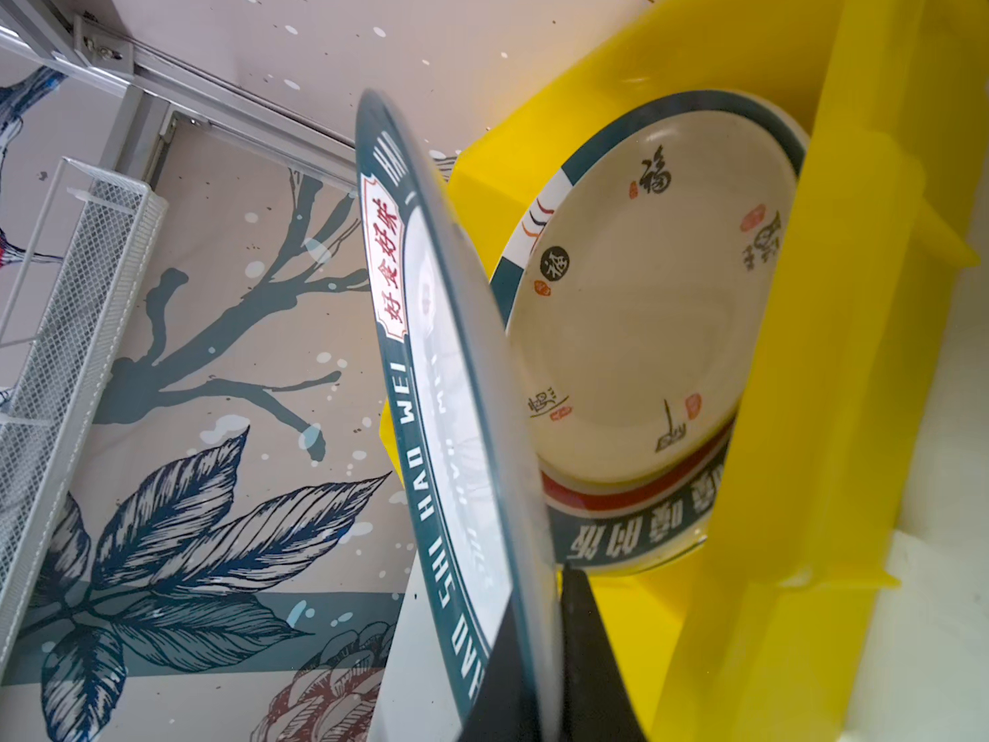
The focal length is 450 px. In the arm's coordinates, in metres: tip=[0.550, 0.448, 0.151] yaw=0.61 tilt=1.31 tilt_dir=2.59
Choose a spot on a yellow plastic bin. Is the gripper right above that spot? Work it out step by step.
Yellow plastic bin: at (849, 30)
Going straight down, the gripper lands at: (852, 620)
Gap right in the image ≈ 0.090 m
Gap up in the image ≈ 0.097 m
Image right, in the arm's axes = (cos(yaw), sin(yaw)) = (cos(0.61), sin(0.61)) = (0.820, 0.573)
Image up, in the arm's axes = (-sin(yaw), cos(yaw)) = (-0.573, 0.820)
Move = gap right × image right + gap up × image up = 0.090 × (0.820, 0.573) + 0.097 × (-0.573, 0.820) = (0.018, 0.131) m
Goal = tip + move = (0.550, 0.448) + (0.018, 0.131) = (0.568, 0.579) m
Distance to move = √(0.018² + 0.131²) = 0.132 m
Lined up (within 0.02 m)? 0.132 ≥ 0.02, so no
